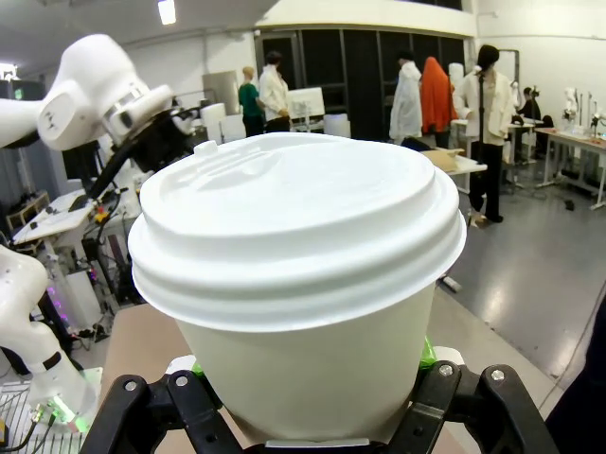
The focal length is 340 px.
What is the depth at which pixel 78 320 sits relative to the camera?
6.847 feet

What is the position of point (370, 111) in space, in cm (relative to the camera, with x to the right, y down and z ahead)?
(134.5, -246.5, 652.2)

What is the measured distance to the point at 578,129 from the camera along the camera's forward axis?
11.161ft

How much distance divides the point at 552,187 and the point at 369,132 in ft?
12.265

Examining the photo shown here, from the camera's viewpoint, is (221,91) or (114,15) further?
(221,91)

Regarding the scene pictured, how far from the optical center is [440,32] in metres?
6.056

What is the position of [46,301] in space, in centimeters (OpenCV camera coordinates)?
(-162.6, 42.4, 173.3)

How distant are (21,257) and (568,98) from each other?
17.944 ft

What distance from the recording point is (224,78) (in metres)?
5.721

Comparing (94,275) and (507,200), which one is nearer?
(94,275)

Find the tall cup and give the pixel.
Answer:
(303,237)

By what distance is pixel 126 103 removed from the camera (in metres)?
0.392

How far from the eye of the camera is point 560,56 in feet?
14.070

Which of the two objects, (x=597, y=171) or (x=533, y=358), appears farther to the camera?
(x=597, y=171)

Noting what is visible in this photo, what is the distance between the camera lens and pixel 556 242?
268.1 centimetres

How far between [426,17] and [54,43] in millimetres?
6725

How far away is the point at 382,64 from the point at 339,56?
90.4 centimetres

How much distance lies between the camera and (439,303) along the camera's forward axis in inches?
84.61
